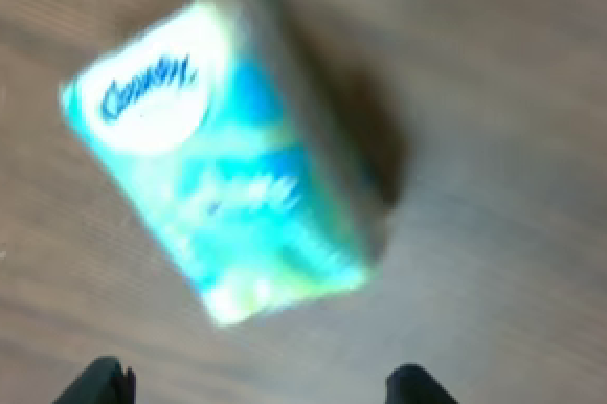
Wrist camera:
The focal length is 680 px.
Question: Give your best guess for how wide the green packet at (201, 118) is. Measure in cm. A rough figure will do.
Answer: 5 cm

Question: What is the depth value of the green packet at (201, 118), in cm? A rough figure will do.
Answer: 15 cm

